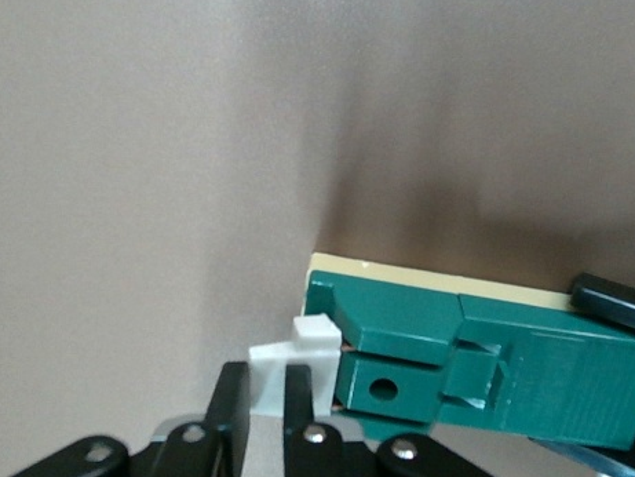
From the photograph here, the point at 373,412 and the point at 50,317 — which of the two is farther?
the point at 50,317

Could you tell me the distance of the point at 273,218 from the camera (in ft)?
0.663

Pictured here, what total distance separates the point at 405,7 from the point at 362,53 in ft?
0.065

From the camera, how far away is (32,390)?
0.242 m

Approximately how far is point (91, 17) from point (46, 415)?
0.586 feet

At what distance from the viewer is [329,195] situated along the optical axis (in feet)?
0.646

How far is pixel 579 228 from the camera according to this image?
193 millimetres

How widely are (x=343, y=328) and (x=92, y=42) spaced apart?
0.133m

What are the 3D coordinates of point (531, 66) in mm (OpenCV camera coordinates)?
(71, -57, 175)

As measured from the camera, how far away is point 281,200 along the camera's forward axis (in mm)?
199

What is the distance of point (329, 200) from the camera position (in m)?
0.198

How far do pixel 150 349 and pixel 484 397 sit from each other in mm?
135

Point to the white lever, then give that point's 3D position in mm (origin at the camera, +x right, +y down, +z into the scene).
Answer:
[295,356], at (-7, 35, 162)

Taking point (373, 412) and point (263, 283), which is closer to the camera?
point (373, 412)

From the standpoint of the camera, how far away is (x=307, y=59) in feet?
0.591

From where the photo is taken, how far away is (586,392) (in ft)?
0.596

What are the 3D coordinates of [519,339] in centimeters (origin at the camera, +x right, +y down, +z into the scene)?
(6.6, 3.3, 17.6)

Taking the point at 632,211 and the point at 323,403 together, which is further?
the point at 632,211
